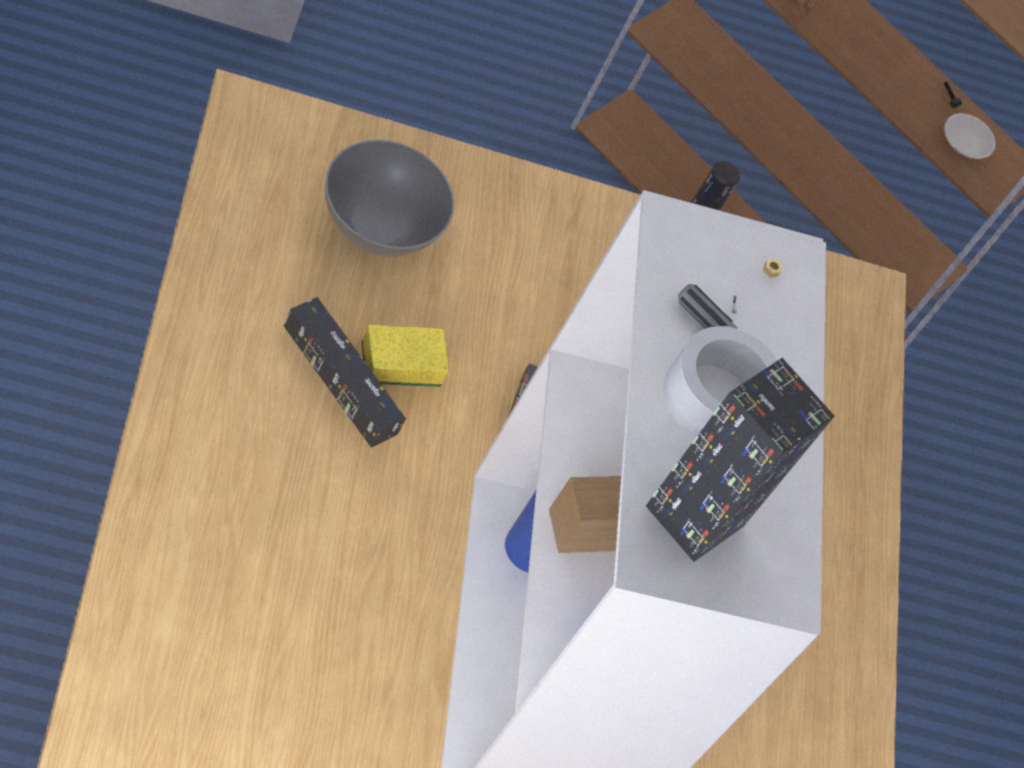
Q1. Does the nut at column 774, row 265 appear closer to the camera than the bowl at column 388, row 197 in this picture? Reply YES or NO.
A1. YES

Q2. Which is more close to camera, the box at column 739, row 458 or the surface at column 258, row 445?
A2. It's the box at column 739, row 458.

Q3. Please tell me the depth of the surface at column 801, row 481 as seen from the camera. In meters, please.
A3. Roughly 2.19 meters from the viewpoint.

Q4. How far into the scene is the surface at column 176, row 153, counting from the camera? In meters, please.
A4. Roughly 3.90 meters.

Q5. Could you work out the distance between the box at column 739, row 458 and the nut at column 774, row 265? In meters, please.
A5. Approximately 0.39 meters.

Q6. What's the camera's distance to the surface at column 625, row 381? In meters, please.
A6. 2.56 meters from the camera.

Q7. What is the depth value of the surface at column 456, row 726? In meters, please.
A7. The depth is 2.61 meters.

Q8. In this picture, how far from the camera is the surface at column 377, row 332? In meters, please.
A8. Around 2.82 meters.

